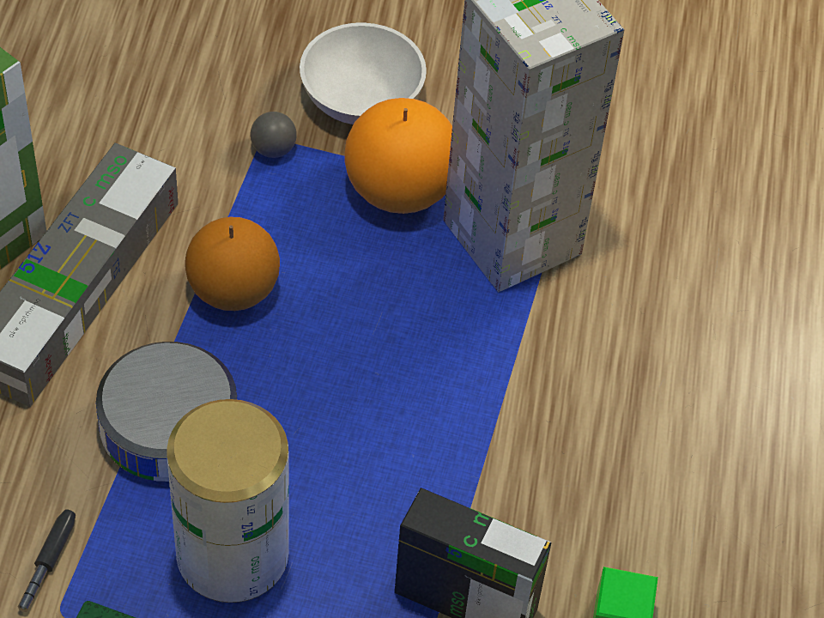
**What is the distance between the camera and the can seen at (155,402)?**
1.21 m

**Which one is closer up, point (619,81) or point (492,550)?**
Point (492,550)

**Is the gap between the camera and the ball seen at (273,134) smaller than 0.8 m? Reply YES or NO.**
NO

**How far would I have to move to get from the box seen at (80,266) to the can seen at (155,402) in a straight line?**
0.11 m

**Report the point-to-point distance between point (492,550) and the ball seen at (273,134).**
0.37 m

